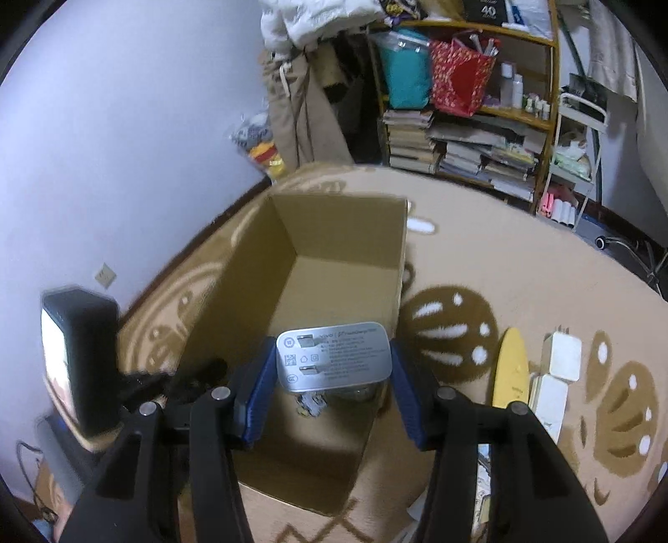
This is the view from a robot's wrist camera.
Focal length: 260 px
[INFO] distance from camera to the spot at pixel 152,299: 15.4 in
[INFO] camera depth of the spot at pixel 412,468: 6.9 in
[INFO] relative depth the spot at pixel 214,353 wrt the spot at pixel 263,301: -2.6 in
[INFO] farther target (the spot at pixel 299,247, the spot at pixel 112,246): the spot at pixel 112,246
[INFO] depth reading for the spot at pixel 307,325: 10.9 in
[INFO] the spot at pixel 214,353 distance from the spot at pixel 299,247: 6.5 in
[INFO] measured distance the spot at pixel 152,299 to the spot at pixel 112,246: 28.9 in
